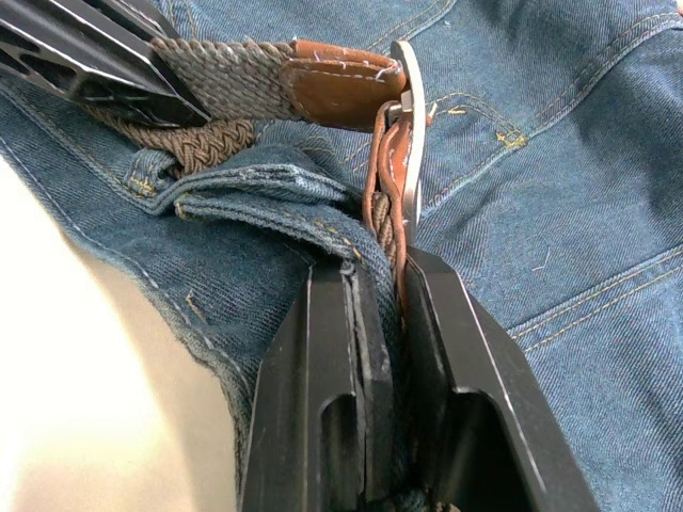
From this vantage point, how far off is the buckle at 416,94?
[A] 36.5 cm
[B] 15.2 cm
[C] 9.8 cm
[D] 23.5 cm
C
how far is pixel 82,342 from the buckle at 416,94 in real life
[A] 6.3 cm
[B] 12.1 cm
B
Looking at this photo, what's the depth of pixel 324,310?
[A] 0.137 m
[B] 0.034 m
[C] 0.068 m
C
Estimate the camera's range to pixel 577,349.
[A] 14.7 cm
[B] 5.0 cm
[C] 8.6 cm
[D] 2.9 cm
A
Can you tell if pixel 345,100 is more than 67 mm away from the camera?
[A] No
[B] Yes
B
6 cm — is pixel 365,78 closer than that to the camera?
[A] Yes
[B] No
B
